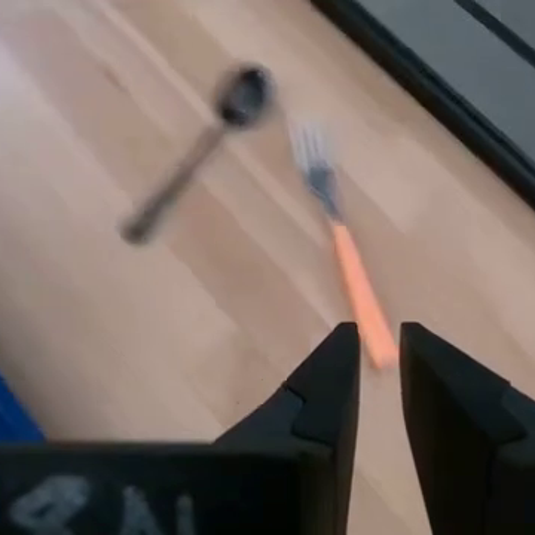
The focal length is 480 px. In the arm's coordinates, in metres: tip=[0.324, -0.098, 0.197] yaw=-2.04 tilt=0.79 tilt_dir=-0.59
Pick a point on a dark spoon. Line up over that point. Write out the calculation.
Dark spoon: at (242, 101)
Where the gripper would land: (312, 432)
Offset right in the image: about -0.060 m
Offset up in the image: about 0.247 m
Image right, in the arm's axes = (cos(yaw), sin(yaw)) = (cos(-2.04), sin(-2.04)) = (-0.452, -0.892)
Image up, in the arm's axes = (-sin(yaw), cos(yaw)) = (0.892, -0.452)
Move = offset right * image right + offset up * image up = -0.060 * (-0.452, -0.892) + 0.247 * (0.892, -0.452) = (0.247, -0.058) m
Goal = tip + move = (0.324, -0.098) + (0.247, -0.058) = (0.571, -0.156) m
Length of the move = sqrt(0.247^2 + (-0.058)^2) = 0.254 m
Lined up already (within 0.02 m)? 0.254 >= 0.02, so no
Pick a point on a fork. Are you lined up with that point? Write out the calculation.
Fork: at (309, 147)
Where the gripper would land: (312, 432)
Offset right in the image: about -0.006 m
Offset up in the image: about 0.208 m
Image right, in the arm's axes = (cos(yaw), sin(yaw)) = (cos(-2.04), sin(-2.04)) = (-0.452, -0.892)
Image up, in the arm's axes = (-sin(yaw), cos(yaw)) = (0.892, -0.452)
Move = offset right * image right + offset up * image up = -0.006 * (-0.452, -0.892) + 0.208 * (0.892, -0.452) = (0.188, -0.089) m
Goal = tip + move = (0.324, -0.098) + (0.188, -0.089) = (0.512, -0.187) m
Length of the move = sqrt(0.188^2 + (-0.089)^2) = 0.208 m
Lined up (within 0.02 m)? 0.208 >= 0.02, so no
